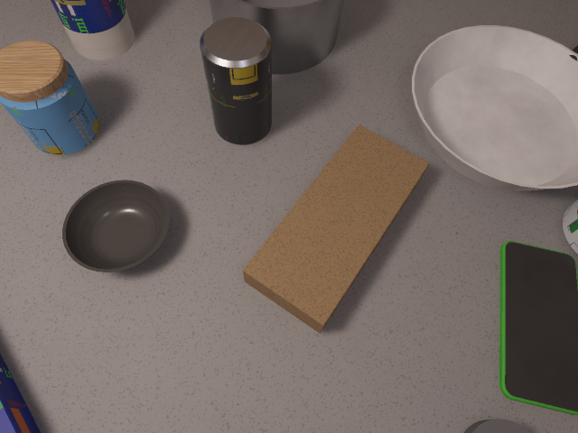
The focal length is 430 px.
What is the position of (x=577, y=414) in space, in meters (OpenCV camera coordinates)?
(0.248, 0.171, 0.366)

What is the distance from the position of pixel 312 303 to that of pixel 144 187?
0.200 metres

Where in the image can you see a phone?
(541, 329)

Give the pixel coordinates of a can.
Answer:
[238, 78]

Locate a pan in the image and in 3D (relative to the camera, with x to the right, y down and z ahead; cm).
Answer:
(521,105), at (29.0, -13.9, 53.1)

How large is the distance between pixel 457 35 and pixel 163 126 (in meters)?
0.375

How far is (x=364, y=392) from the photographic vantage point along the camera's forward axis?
37.5 centimetres

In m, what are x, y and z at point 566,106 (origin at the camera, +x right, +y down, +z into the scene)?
(0.346, -0.137, 0.530)

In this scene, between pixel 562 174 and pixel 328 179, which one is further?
pixel 562 174

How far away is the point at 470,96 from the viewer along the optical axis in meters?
0.535

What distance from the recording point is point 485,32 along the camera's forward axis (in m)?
0.537

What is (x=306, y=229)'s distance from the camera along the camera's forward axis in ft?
1.343

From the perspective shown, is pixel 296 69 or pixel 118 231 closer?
pixel 118 231

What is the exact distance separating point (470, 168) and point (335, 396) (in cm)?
26.2

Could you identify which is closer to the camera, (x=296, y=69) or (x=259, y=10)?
(x=259, y=10)

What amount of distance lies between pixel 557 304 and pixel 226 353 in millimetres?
317

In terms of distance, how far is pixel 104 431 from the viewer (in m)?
0.356

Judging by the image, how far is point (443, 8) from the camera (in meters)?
0.617

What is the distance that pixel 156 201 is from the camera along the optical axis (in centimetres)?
43.1

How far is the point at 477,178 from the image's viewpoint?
1.518 ft
